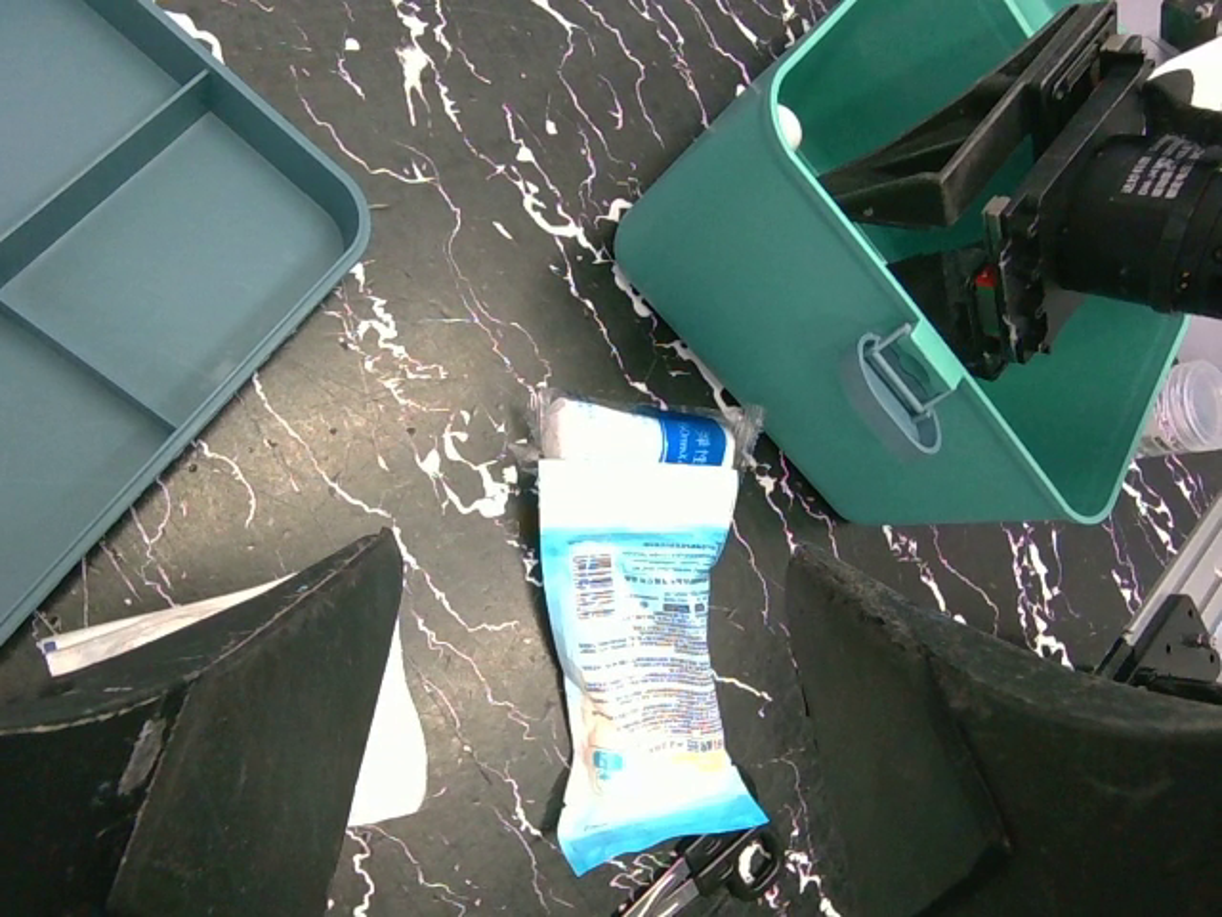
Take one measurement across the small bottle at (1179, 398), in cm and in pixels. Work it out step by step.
Actual span: about 5.6 cm
Opposite edges: (1179, 365), (1179, 451)
Apparent span = 451 - 365 = 86 px
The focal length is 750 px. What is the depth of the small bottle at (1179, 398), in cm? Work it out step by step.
Depth = focal length * actual span / apparent span = 750 * 5.6 / 86 = 48.8 cm
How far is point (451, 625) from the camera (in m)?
0.297
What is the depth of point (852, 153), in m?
0.395
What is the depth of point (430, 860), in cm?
28.3
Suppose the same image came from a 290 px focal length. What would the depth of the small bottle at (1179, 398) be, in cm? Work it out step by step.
Depth = focal length * actual span / apparent span = 290 * 5.6 / 86 = 18.9 cm
